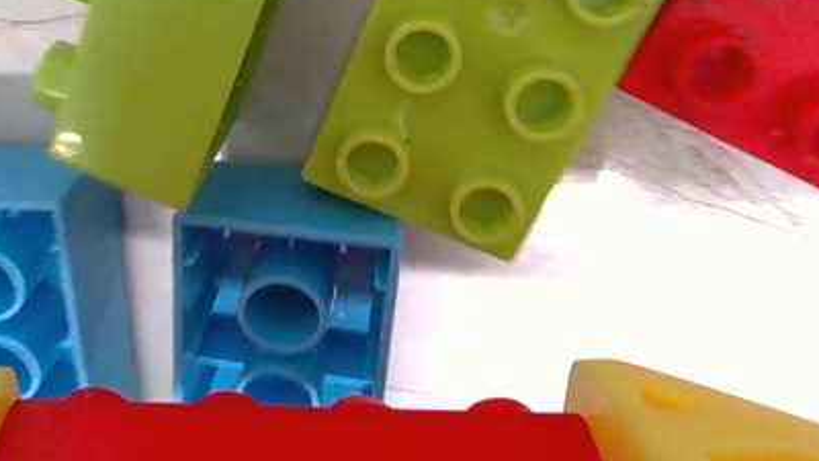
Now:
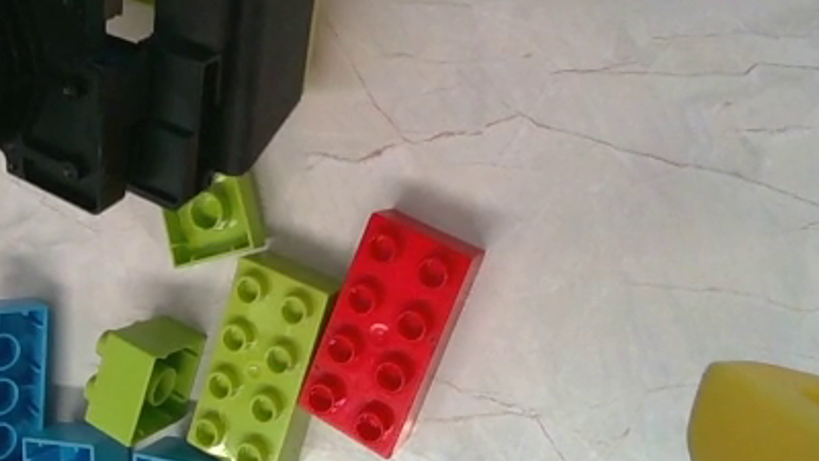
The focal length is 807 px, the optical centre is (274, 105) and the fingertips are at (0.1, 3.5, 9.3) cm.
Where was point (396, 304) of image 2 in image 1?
out of view
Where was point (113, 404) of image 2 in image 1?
[140, 111]
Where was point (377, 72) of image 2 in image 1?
out of view
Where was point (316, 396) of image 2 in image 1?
[681, 70]
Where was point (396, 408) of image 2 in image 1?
out of view
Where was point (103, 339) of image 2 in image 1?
out of view
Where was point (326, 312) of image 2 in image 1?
out of view
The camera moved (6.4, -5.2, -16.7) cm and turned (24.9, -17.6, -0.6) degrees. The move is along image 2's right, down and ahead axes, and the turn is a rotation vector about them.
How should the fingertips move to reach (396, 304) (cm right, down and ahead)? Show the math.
In image 1: out of view, so can't triangulate
Estimated depth ≈ 22.9 cm
Right of the camera = (x − centre x) × depth ÷ focal length = (396 − 274) × 22.9 ÷ 807 = 3.5 cm
Down from the camera = (y − centre y) × depth ÷ focal length = (304 − 105) × 22.9 ÷ 807 = 5.6 cm
Offset = (right, down, depth) − fingertips = (3.5, 5.6, 22.9) − (0.1, 3.5, 9.3) = (3.4, 2.1, 13.6) cm
Is that point where the fingertips would close? no
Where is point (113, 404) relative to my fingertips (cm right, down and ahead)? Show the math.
In image 1: (140, 111)
Lens distortion: small
Corrected for the turn = (140, 111) rotated by (-24.9, 17.6, 0.6) degrees = (391, 489)
Disparity in x = 391 − 113 = 278 px
Pixels from centre = 391 − 274 = 117 px
Depth = (focal length × move right − pixels from centre × move ahead) ÷ disparity = (807 × 6.4 − 117 × (-16.7)) ÷ 278 = (5164.8 − (-1953.9)) ÷ 278 = 7118.7 ÷ 278 = 25.6 cm
Right of the camera = (x − centre x) × depth ÷ focal length = (113 − 274) × 25.6 ÷ 807 = -5.1 cm
Down from the camera = (y − centre y) × depth ÷ focal length = (404 − 105) × 25.6 ÷ 807 = 9.5 cm
Offset = (right, down, depth) − fingertips = (-5.1, 9.5, 25.6) − (0.1, 3.5, 9.3) = (-5.2, 6.0, 16.3) cm
Is that point where the fingertips would close? no
